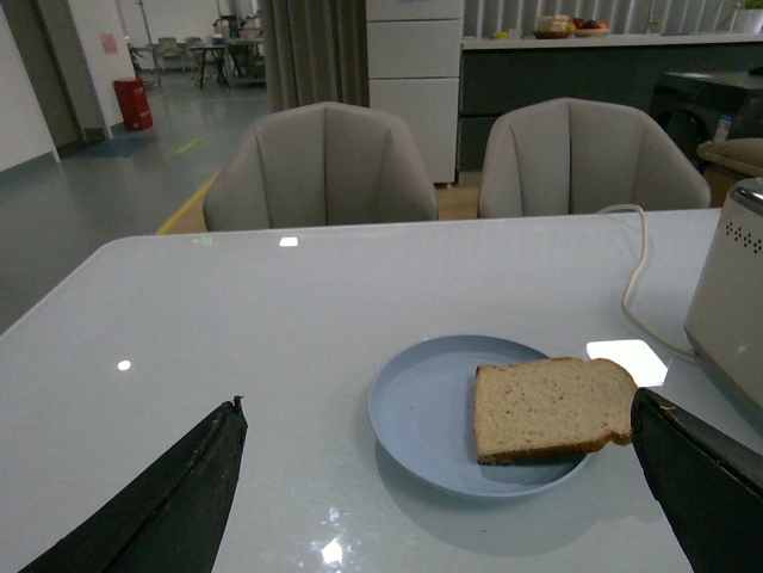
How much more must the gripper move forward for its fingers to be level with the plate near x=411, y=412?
25.2 cm

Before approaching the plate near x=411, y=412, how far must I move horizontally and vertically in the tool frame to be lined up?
right 2.0 cm; down 24.9 cm

